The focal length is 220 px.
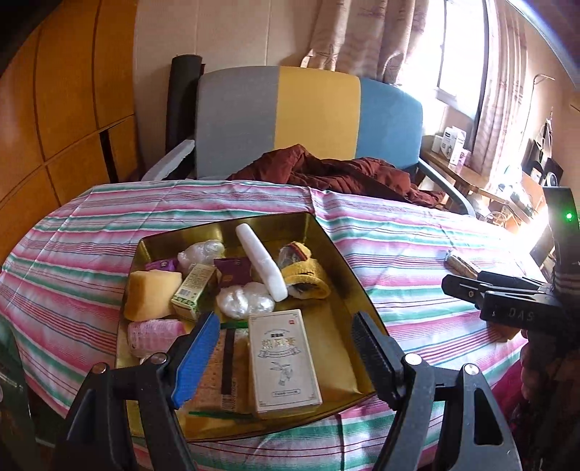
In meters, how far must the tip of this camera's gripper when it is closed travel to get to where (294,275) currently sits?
0.141

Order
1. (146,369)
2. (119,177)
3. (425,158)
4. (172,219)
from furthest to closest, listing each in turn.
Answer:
(425,158), (119,177), (172,219), (146,369)

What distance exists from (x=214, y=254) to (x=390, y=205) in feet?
1.441

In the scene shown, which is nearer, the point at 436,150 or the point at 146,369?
the point at 146,369

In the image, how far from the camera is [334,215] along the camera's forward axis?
45.0 centimetres

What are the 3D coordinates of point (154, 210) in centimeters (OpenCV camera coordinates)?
(-28.9, -9.5, 43.0)

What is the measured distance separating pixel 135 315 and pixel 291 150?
1.953ft

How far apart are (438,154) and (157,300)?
5.304 ft

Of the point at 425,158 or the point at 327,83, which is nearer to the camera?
the point at 327,83

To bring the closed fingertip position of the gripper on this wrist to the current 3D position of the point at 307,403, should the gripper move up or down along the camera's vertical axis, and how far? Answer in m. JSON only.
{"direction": "down", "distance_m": 0.081}

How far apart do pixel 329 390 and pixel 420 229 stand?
1.352ft

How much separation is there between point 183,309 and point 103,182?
1.083 m

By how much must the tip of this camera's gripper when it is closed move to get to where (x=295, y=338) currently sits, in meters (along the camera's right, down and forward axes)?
(0.010, 0.042, 0.058)

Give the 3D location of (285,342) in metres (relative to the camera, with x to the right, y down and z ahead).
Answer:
(0.000, 0.079, 0.185)

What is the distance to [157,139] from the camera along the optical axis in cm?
109.3

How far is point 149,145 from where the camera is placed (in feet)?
3.623

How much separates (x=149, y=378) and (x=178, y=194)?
1.635 ft

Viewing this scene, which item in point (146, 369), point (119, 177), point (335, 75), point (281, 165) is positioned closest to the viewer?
point (146, 369)

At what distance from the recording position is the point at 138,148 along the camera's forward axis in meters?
1.058

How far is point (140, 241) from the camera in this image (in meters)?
0.281

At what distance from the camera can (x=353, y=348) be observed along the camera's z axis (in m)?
0.241

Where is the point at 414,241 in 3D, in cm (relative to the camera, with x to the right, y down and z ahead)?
(27.1, -2.4, 41.3)

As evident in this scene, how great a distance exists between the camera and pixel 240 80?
2.505 feet

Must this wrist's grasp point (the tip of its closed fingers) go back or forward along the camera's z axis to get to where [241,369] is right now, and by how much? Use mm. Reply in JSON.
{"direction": "forward", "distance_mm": 60}

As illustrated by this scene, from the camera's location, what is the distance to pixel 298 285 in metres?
0.278

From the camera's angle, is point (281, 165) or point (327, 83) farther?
point (327, 83)

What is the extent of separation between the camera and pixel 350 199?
19.87 inches
